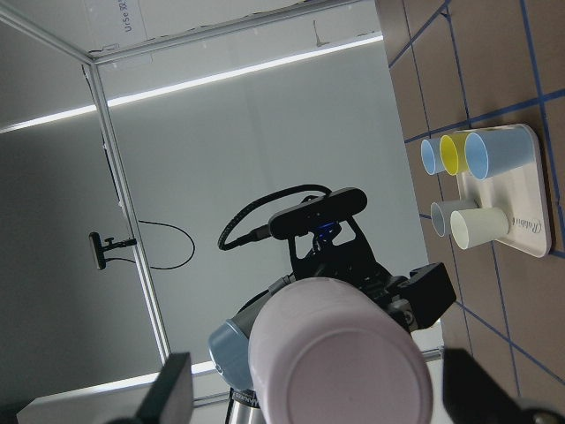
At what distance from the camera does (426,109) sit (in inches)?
41.30

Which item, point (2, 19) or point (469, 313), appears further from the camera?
point (469, 313)

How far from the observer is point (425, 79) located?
39.83 inches

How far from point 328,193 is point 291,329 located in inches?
7.51

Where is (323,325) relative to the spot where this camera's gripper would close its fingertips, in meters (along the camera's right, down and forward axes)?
(0.007, -0.004, 0.034)

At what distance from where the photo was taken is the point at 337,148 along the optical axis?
2.474 meters

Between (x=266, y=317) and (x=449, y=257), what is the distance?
0.991m

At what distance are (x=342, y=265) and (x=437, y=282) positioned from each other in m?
0.083

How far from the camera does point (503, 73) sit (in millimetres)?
675

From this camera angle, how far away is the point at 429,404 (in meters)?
0.189

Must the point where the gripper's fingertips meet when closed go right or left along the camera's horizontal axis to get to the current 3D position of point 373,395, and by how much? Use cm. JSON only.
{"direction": "right", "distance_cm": 2.9}

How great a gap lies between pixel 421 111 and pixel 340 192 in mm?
833

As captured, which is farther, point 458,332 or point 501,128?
point 458,332

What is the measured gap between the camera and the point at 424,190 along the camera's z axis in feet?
3.987

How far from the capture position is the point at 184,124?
250.4 cm

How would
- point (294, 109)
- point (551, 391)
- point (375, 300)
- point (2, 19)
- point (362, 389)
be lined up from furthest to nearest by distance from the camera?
point (294, 109) → point (2, 19) → point (551, 391) → point (375, 300) → point (362, 389)

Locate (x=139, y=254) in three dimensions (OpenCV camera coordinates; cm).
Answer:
(-48.4, 14.2, 136.7)

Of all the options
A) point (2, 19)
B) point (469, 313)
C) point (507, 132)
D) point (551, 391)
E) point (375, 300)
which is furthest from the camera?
point (469, 313)

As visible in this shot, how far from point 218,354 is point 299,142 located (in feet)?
6.976

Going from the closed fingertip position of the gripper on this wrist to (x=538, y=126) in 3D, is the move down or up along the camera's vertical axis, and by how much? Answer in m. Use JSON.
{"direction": "up", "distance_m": 0.186}

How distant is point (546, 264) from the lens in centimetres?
67.6

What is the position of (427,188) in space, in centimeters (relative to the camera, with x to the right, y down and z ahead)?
(41.3, -6.8, 118.5)

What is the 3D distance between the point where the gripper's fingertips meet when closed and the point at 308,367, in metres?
0.033

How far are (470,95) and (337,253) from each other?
62.2 cm

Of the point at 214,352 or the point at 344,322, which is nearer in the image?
the point at 344,322

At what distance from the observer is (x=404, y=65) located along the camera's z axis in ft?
3.721

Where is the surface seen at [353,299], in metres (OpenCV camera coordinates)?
(0.037, 0.047, 0.218)
